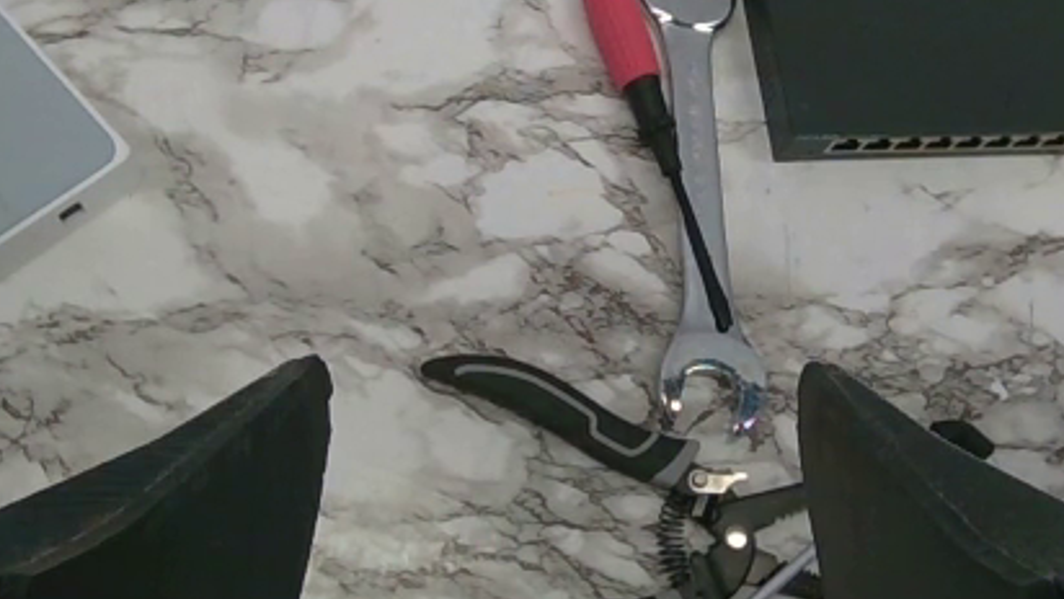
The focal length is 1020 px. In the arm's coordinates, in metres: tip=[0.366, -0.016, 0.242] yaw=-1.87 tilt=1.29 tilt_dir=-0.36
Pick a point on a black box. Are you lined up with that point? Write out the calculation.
Black box: pixel (931, 45)
Going straight down, the gripper lands at: (465, 567)
Offset right in the picture ≈ 0.188 m
Offset up in the picture ≈ 0.218 m
Picture right, in the arm's axes = (cos(yaw), sin(yaw)) = (cos(-1.87), sin(-1.87)) = (-0.295, -0.956)
Picture up, in the arm's axes = (-sin(yaw), cos(yaw)) = (0.956, -0.295)
Move = offset right × picture right + offset up × picture up = 0.188 × (-0.295, -0.956) + 0.218 × (0.956, -0.295) = (0.153, -0.244) m
New position = tip + move = (0.366, -0.016) + (0.153, -0.244) = (0.519, -0.260) m
Distance to move = √(0.153² + (-0.244)²) = 0.288 m
Lined up (within 0.02 m)? 0.288 ≥ 0.02, so no
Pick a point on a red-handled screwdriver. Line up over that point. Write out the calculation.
Red-handled screwdriver: pixel (641, 81)
Going straight down, the gripper lands at: (465, 567)
Offset right in the picture ≈ 0.061 m
Offset up in the picture ≈ 0.192 m
Picture right, in the arm's axes = (cos(yaw), sin(yaw)) = (cos(-1.87), sin(-1.87)) = (-0.295, -0.956)
Picture up, in the arm's axes = (-sin(yaw), cos(yaw)) = (0.956, -0.295)
Move = offset right × picture right + offset up × picture up = 0.061 × (-0.295, -0.956) + 0.192 × (0.956, -0.295) = (0.166, -0.115) m
New position = tip + move = (0.366, -0.016) + (0.166, -0.115) = (0.532, -0.131) m
Distance to move = √(0.166² + (-0.115)²) = 0.202 m
Lined up before moving (within 0.02 m)? 0.202 ≥ 0.02, so no
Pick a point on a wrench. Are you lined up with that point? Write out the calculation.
Wrench: pixel (701, 189)
Going straight down, the gripper lands at: (465, 567)
Offset right in the picture ≈ 0.087 m
Offset up in the picture ≈ 0.148 m
Picture right, in the arm's axes = (cos(yaw), sin(yaw)) = (cos(-1.87), sin(-1.87)) = (-0.295, -0.956)
Picture up, in the arm's axes = (-sin(yaw), cos(yaw)) = (0.956, -0.295)
Move = offset right × picture right + offset up × picture up = 0.087 × (-0.295, -0.956) + 0.148 × (0.956, -0.295) = (0.116, -0.127) m
New position = tip + move = (0.366, -0.016) + (0.116, -0.127) = (0.482, -0.143) m
Distance to move = √(0.116² + (-0.127)²) = 0.172 m
Lined up (within 0.02 m)? 0.172 ≥ 0.02, so no
